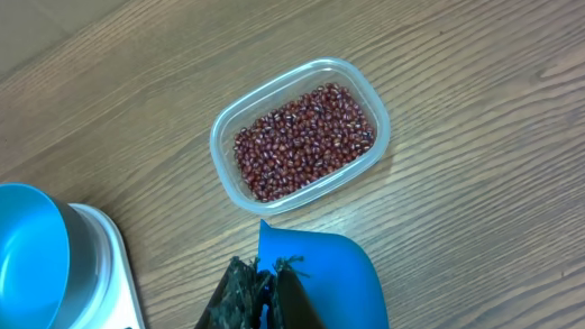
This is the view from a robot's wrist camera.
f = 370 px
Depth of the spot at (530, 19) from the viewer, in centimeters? Its depth is about 39.4 cm.
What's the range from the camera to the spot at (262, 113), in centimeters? It's 37.1 cm away.
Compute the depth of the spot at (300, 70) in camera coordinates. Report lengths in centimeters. I'd estimate 34.6 cm.
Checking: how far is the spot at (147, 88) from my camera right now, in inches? Its depth is about 18.3 in.
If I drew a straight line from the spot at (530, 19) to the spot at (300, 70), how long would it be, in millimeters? I'd say 259 mm.
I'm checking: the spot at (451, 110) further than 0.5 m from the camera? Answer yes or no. no
